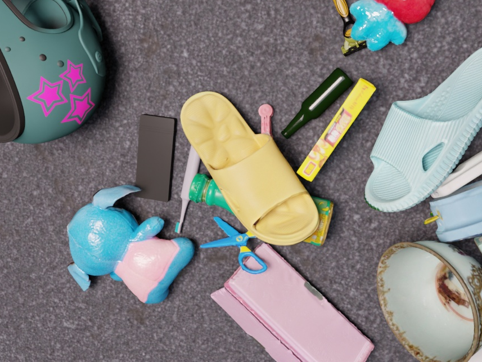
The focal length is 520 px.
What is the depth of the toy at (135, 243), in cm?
81.3
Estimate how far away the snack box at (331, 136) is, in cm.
71.4
